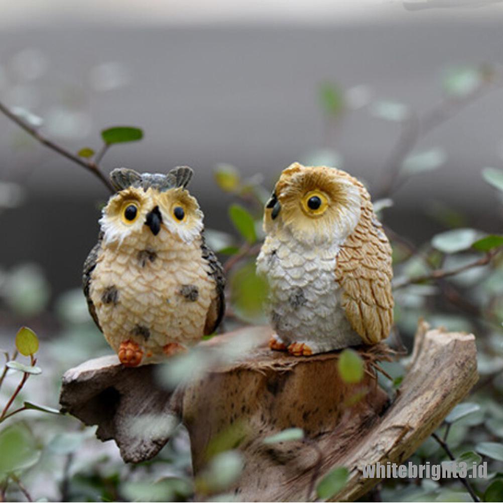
- closest to lens, the owl figurine with ear tufts seen at (152, 269) or the small round leaf seen at (455, 240): The owl figurine with ear tufts.
- the thin twig seen at (448, 272) depth from viewpoint: 0.268 m.
- distance camera to the green leaf seen at (248, 293): 0.178 m.
- estimated 3D distance, the green leaf seen at (248, 293) to the small round leaf seen at (455, 240): 0.099 m.
- camera depth of the point at (446, 382): 0.220 m.
- Euclidean distance the thin twig seen at (448, 272) to the owl figurine with ear tufts seen at (152, 269): 0.081 m.
- the point at (286, 280) depth estimate: 0.222 m.
- range the point at (286, 280) to the point at (446, 382): 0.036 m.
